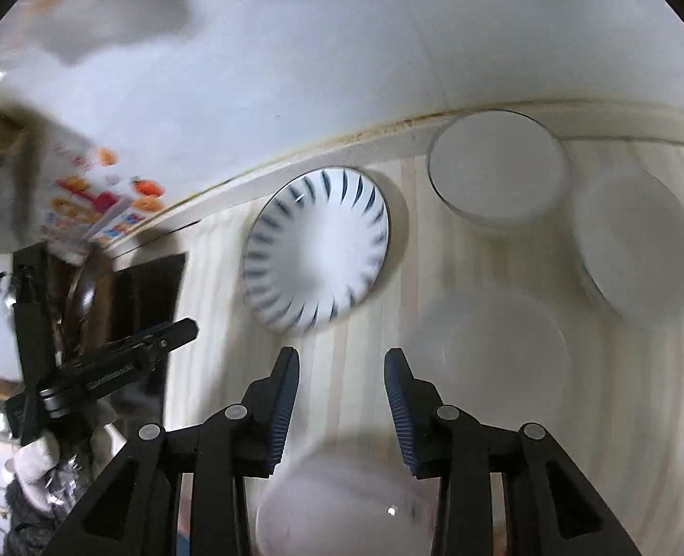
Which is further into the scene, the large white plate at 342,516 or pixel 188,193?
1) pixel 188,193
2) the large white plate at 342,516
1)

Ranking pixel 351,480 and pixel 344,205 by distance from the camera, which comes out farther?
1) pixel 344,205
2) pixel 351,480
1)

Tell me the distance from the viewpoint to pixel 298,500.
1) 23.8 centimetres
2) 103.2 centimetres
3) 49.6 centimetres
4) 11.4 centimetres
1)

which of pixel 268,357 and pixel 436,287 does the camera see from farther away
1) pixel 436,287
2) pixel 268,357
2)

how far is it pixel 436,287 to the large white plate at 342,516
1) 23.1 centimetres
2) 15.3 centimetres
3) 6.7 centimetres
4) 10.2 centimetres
1)

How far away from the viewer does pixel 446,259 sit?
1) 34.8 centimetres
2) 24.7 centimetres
2)

